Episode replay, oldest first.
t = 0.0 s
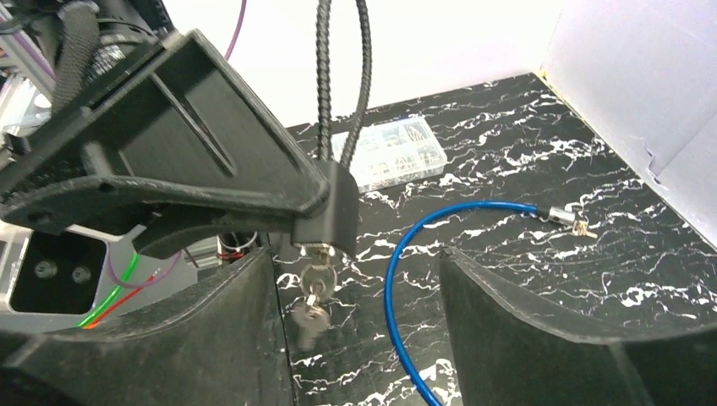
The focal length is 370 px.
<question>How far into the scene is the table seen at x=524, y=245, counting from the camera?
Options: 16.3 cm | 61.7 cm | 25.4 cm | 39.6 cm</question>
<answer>61.7 cm</answer>
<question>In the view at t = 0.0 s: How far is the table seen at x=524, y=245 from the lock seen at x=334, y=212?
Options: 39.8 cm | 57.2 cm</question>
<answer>57.2 cm</answer>
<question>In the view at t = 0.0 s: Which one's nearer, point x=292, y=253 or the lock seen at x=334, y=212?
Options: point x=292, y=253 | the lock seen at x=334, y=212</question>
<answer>the lock seen at x=334, y=212</answer>
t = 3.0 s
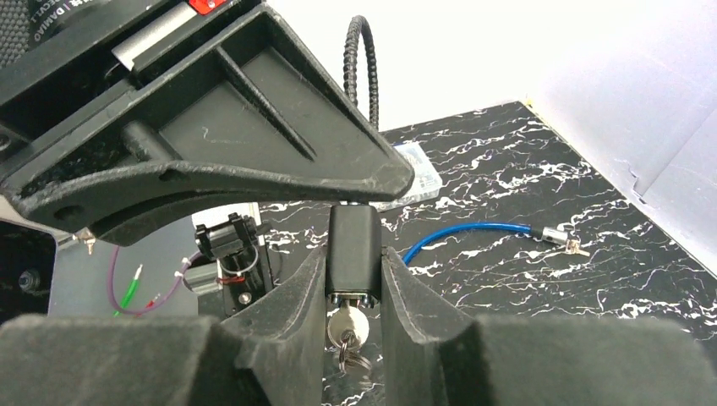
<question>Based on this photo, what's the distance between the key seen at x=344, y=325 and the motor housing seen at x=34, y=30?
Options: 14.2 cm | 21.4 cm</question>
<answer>14.2 cm</answer>
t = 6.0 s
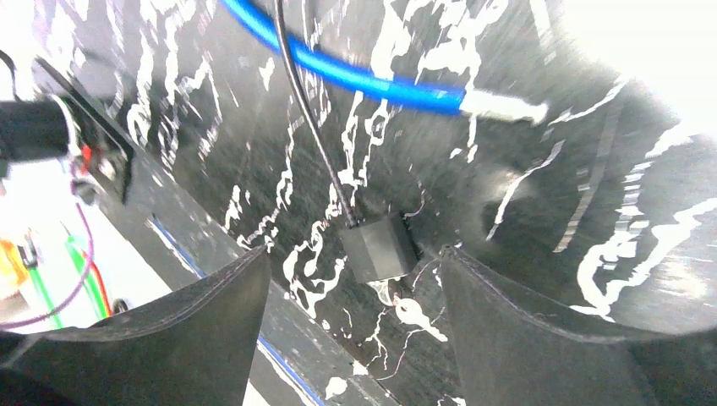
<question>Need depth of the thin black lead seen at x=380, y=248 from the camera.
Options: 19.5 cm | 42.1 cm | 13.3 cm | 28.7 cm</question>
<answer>19.5 cm</answer>
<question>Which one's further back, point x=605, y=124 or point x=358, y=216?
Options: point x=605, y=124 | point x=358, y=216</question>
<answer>point x=358, y=216</answer>
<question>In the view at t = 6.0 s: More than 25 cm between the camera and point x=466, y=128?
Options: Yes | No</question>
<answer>No</answer>
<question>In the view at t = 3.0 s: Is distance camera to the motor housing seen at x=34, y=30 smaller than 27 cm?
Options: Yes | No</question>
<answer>Yes</answer>
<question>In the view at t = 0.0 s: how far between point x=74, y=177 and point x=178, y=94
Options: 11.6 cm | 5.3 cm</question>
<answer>5.3 cm</answer>
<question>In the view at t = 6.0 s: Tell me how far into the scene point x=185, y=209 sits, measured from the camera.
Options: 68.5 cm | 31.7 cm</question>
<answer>31.7 cm</answer>
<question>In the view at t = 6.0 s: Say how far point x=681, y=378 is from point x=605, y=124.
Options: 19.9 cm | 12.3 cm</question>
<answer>12.3 cm</answer>
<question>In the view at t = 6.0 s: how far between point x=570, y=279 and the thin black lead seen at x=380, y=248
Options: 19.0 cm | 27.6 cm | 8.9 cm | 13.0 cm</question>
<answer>8.9 cm</answer>
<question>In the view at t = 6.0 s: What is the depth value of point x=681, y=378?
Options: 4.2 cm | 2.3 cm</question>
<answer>4.2 cm</answer>
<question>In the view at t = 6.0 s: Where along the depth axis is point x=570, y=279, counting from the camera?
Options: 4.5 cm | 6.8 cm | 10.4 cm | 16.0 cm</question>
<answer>16.0 cm</answer>
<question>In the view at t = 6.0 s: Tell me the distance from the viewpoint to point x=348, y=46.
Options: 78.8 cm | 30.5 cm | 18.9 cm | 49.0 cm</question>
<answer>18.9 cm</answer>
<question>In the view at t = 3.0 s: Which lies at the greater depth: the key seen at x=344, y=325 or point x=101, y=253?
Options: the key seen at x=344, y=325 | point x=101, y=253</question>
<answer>point x=101, y=253</answer>
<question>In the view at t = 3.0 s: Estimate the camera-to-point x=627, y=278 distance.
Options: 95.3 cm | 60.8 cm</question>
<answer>60.8 cm</answer>
